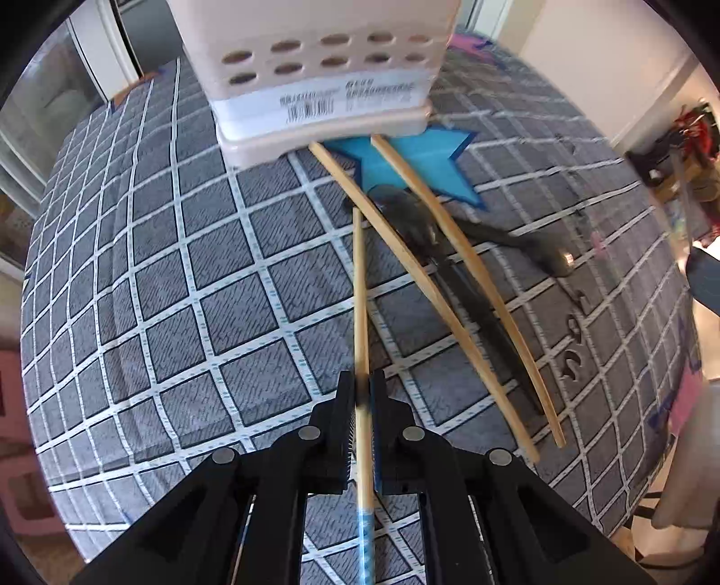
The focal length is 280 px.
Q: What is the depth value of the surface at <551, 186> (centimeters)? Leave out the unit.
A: 13.7
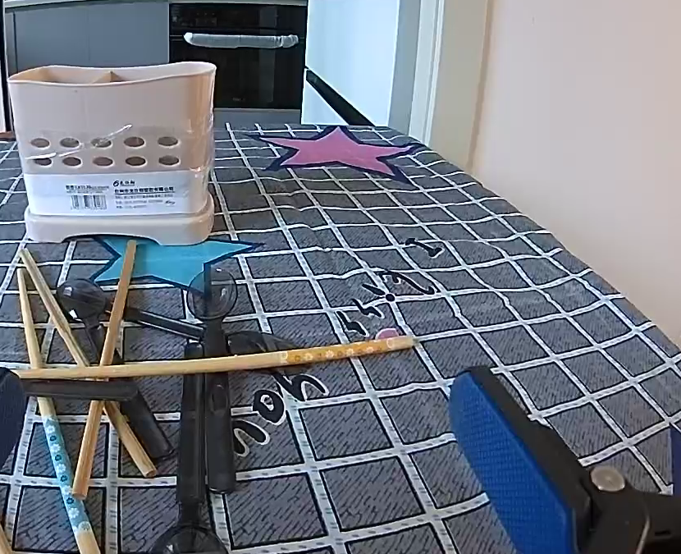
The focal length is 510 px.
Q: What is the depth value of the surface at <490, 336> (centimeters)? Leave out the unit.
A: 31.1
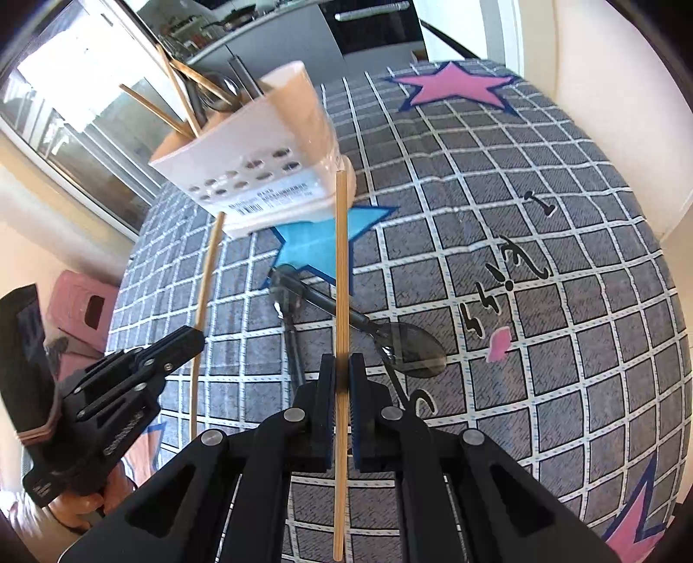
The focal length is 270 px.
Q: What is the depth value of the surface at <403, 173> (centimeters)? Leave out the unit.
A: 22.8
